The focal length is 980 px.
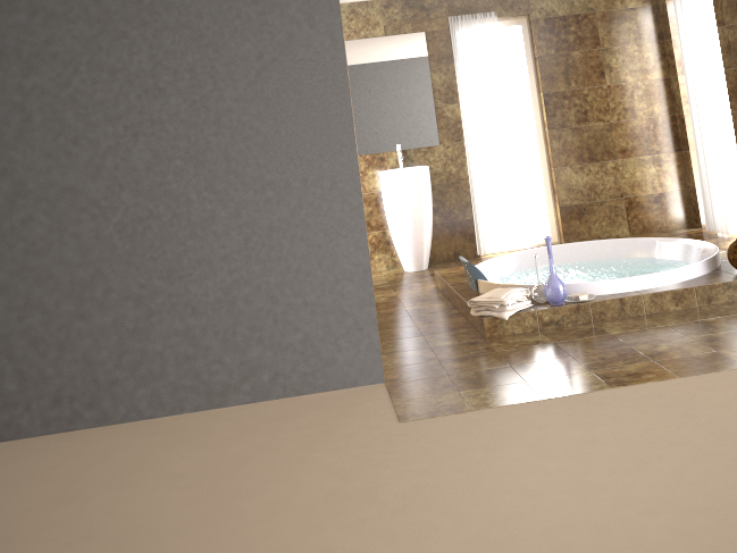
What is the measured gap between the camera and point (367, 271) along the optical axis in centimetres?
546

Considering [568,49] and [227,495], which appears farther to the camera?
[568,49]

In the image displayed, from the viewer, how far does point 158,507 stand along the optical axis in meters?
4.22

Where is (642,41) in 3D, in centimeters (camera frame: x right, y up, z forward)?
(265, 220, 924)

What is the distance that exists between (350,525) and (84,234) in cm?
234

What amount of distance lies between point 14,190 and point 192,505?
6.72ft

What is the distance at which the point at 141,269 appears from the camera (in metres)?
5.37

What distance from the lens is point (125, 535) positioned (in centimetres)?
399

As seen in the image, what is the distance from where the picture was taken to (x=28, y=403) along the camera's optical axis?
5417 mm

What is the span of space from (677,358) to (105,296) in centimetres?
295

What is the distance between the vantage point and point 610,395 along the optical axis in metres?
4.80

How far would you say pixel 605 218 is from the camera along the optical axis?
9443mm

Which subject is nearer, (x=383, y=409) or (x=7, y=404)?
(x=383, y=409)

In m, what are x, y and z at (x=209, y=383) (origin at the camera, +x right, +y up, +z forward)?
(-0.83, -0.52, 5.48)

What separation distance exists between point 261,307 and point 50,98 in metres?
1.58

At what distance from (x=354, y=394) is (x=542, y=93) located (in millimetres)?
4774

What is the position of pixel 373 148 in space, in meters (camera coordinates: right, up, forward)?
(0.04, 1.16, 9.17)

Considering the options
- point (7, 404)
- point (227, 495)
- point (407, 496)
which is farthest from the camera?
point (7, 404)

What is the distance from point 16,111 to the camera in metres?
5.19

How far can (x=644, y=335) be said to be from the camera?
578 centimetres

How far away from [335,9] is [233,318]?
5.65ft

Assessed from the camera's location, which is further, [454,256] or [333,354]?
[454,256]

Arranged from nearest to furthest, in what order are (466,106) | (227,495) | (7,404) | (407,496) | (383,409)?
(407,496) < (227,495) < (383,409) < (7,404) < (466,106)
